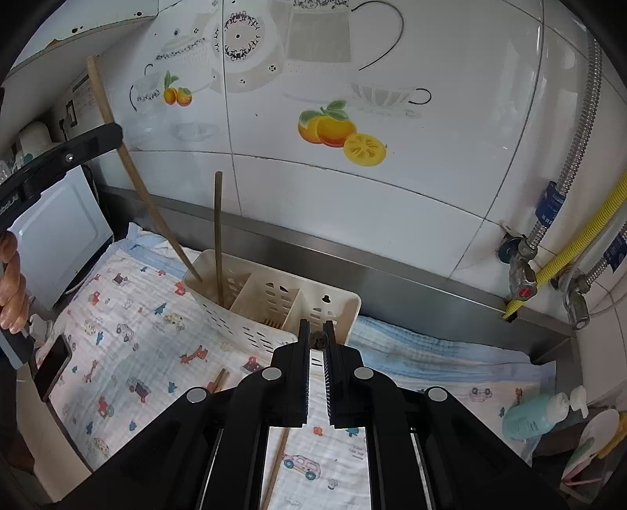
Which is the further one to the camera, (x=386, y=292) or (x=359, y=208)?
(x=386, y=292)

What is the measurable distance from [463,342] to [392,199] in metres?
0.282

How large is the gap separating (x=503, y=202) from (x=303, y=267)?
286 mm

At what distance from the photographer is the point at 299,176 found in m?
0.284

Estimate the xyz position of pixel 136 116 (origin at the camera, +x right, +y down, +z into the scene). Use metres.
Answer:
(-0.315, -0.269, 0.280)

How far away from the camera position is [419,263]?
1.014 ft

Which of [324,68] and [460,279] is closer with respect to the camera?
[324,68]

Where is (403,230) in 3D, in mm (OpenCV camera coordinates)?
(112, -46, 284)

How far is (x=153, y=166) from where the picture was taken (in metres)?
0.360

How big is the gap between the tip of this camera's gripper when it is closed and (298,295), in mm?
139

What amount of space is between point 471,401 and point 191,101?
2.007 ft

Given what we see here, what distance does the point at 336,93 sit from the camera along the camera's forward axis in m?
0.194

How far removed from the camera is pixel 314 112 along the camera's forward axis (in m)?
0.217

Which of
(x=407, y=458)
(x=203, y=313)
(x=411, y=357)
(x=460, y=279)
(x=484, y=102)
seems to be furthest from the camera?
(x=203, y=313)

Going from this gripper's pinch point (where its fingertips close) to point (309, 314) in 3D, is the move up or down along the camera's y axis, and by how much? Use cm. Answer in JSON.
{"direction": "down", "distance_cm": 2.3}

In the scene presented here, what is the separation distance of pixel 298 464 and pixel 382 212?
340 mm

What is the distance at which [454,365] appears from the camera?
32.6cm

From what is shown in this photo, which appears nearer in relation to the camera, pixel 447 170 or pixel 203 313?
pixel 447 170

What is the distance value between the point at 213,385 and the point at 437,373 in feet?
1.126

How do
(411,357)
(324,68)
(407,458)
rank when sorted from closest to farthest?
1. (407,458)
2. (324,68)
3. (411,357)

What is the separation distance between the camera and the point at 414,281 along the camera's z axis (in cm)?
30.1

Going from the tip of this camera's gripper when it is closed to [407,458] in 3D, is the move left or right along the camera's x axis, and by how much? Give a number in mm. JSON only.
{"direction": "right", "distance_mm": 22}

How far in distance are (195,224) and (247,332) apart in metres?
0.240

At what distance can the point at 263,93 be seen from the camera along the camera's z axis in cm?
21.5

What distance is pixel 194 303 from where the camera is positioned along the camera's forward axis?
0.389 m

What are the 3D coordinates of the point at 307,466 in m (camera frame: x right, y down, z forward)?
(-0.006, 0.259, 0.235)

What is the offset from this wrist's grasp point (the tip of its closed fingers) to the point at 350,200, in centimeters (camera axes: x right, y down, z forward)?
(4.5, -11.7, 15.3)
